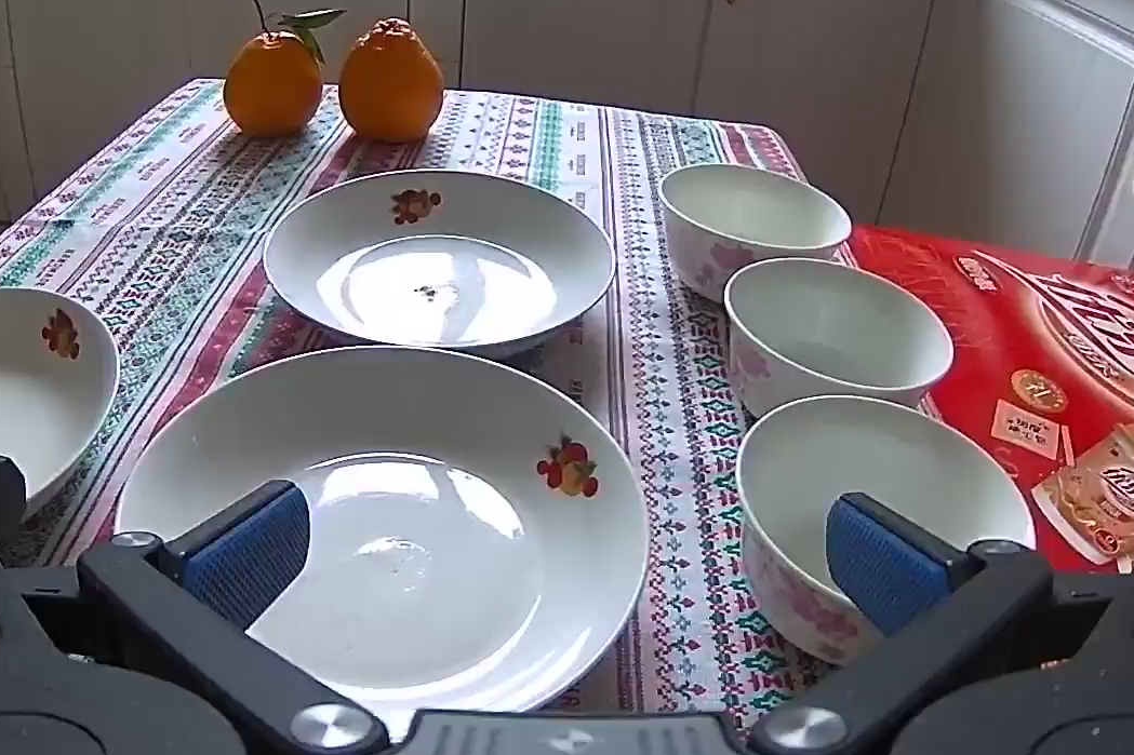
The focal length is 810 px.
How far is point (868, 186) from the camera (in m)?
1.349
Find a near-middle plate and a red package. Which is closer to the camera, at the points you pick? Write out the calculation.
Near-middle plate: pixel (468, 261), depth ≈ 45.8 cm
Red package: pixel (1129, 427), depth ≈ 40.7 cm
Comparison: 40.7 < 45.8
Answer: red package
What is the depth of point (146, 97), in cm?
120.4
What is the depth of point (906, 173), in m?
1.284
